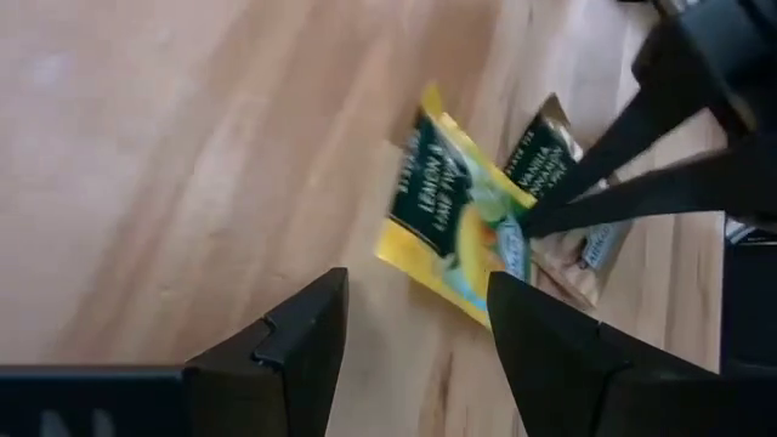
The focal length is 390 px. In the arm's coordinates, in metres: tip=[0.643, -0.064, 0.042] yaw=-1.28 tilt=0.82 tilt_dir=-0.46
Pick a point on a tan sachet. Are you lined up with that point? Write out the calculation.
Tan sachet: pixel (568, 257)
Going straight down, the gripper lands at: (392, 293)
Error right in the image: about 0.093 m
Error up in the image: about 0.017 m
Image right, in the arm's axes = (cos(yaw), sin(yaw)) = (cos(-1.28), sin(-1.28)) = (0.287, -0.958)
Image up, in the arm's axes = (-sin(yaw), cos(yaw)) = (0.958, 0.287)
Move = error right * image right + error up * image up = 0.093 * (0.287, -0.958) + 0.017 * (0.958, 0.287) = (0.043, -0.084) m
Target = tip + move = (0.643, -0.064) + (0.043, -0.084) = (0.686, -0.148) m
Distance to move = sqrt(0.043^2 + (-0.084)^2) = 0.094 m
Lined up (within 0.02 m)? 0.094 >= 0.02, so no
